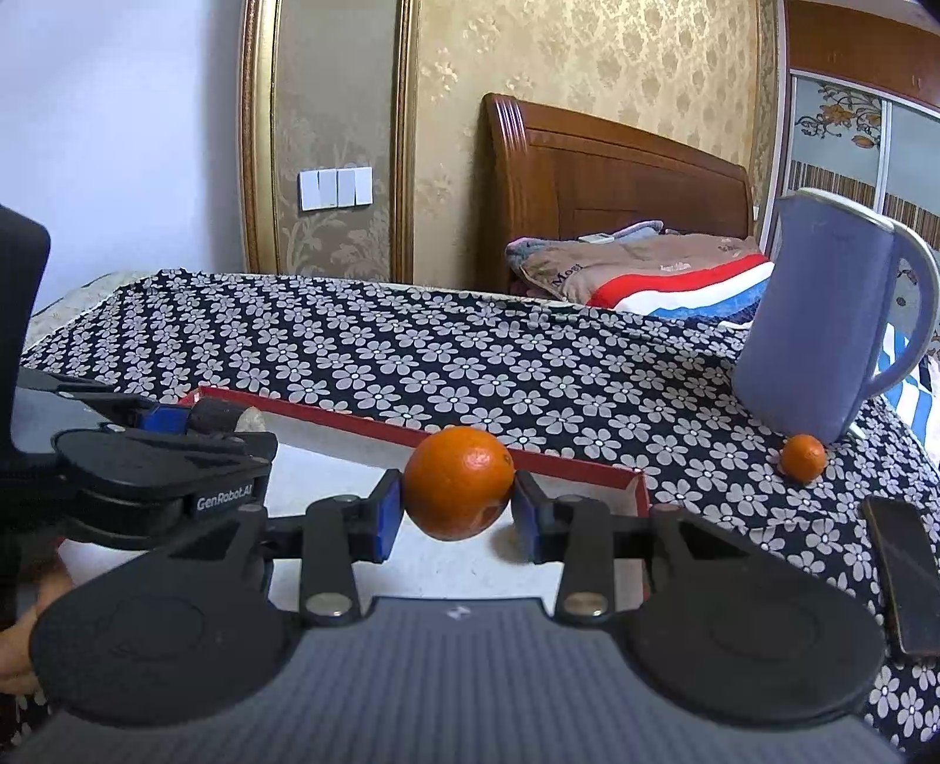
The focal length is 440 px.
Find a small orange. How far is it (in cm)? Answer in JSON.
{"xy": [458, 473], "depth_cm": 12.9}
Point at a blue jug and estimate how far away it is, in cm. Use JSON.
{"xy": [804, 369], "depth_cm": 31.7}
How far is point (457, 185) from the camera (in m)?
1.122
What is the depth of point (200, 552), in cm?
6.9
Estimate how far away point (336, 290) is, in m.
0.577
